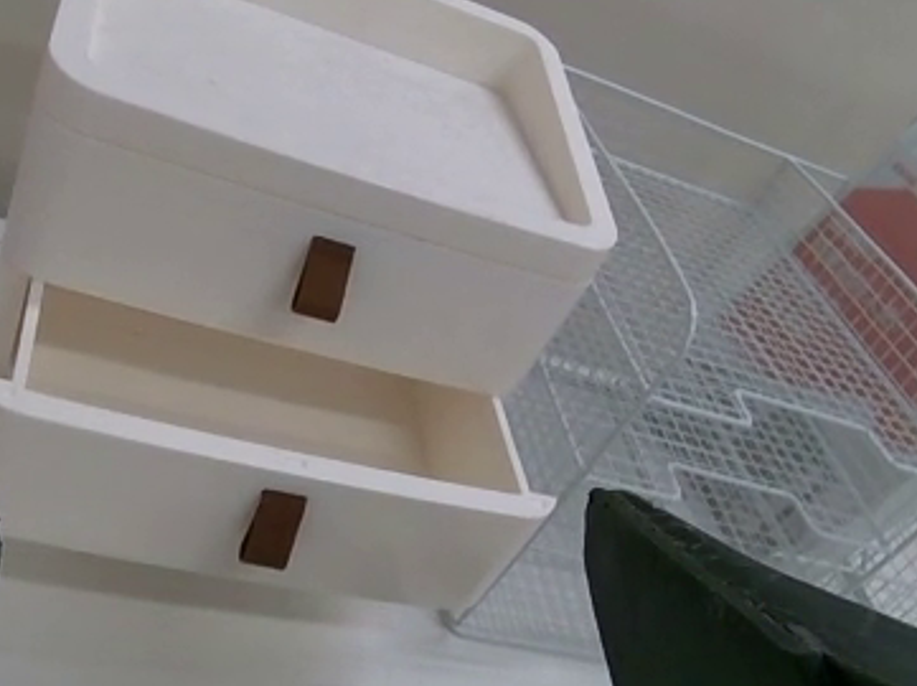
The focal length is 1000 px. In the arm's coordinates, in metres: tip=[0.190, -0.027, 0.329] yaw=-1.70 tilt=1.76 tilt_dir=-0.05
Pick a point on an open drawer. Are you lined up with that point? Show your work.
Open drawer: pixel (240, 453)
Going straight down, the gripper lands: below the picture
Error right in the picture ≈ 0.037 m
Error up in the picture ≈ 0.199 m
Picture right, in the arm's axes = (cos(yaw), sin(yaw)) = (cos(-1.70), sin(-1.70)) = (-0.129, -0.992)
Picture up, in the arm's axes = (-sin(yaw), cos(yaw)) = (0.992, -0.129)
Move = error right × picture right + error up × picture up = 0.037 × (-0.129, -0.992) + 0.199 × (0.992, -0.129) = (0.193, -0.062) m
New position = tip + move = (0.190, -0.027) + (0.193, -0.062) = (0.383, -0.089) m
Distance to move = √(0.193² + (-0.062)²) = 0.203 m
Lined up (within 0.02 m)? 0.203 ≥ 0.02, so no
